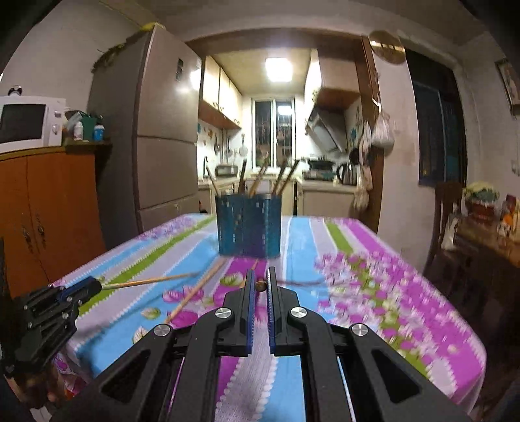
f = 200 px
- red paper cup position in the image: Red paper cup not visible.
- can see the blue utensil holder: Yes.
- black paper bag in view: No.
- tall refrigerator (x, y): (156, 130)
- striped floral tablecloth pixel: (374, 276)
